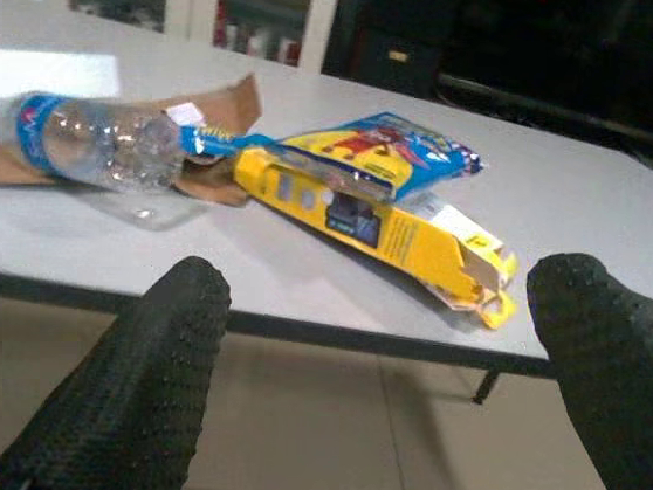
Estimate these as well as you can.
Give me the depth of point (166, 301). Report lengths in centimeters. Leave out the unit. 7.8
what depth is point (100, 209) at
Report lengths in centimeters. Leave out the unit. 28.9
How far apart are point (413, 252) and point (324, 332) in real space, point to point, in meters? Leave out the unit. 0.074
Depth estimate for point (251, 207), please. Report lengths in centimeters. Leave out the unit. 33.6
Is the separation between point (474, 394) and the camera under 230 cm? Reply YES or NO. YES.
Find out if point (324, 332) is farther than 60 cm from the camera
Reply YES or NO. NO.
